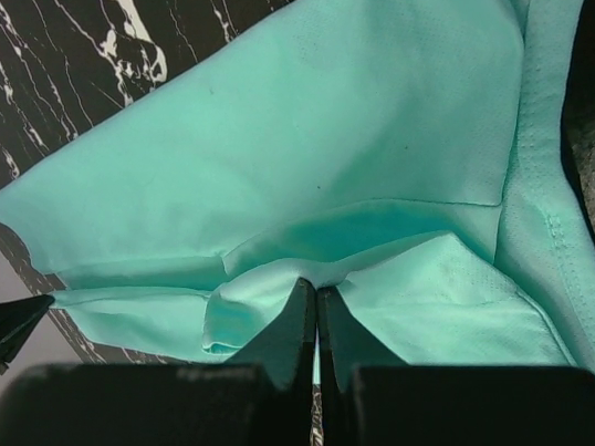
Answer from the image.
Which is at a greater distance from the camera, point [34, 17] or point [574, 268]? Answer in a sentence.

Point [34, 17] is deeper.

How far away does point [553, 120] sit from the point where this was shot in inches? Answer in a sentence.

It's about 5.6 inches away.

Estimate depth: point [278, 343]. Answer in inches. Answer in a sentence.

It's roughly 3.5 inches from the lens.

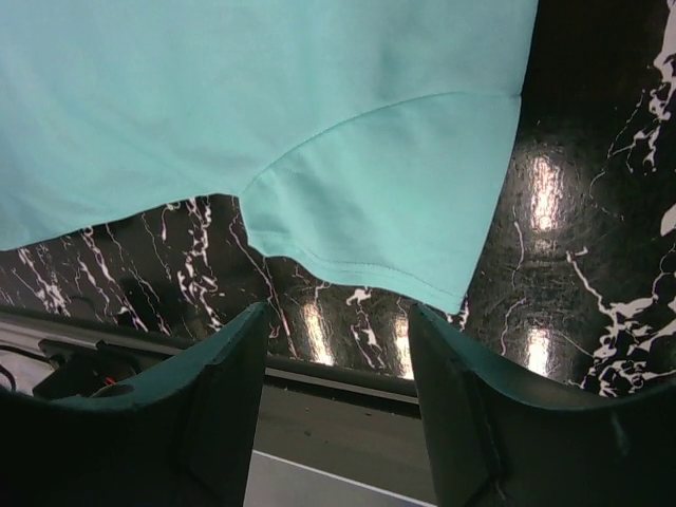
Which is at a greater distance from the camera, point [60, 34] or point [120, 218]? Answer in a sentence.

Point [120, 218] is deeper.

How far away does point [57, 454] sit from the point where this was shot in inches? Answer in a sentence.

It's about 1.8 inches away.

Estimate depth: point [373, 190]. Answer in inches. Answer in a sentence.

It's roughly 9.7 inches from the lens.

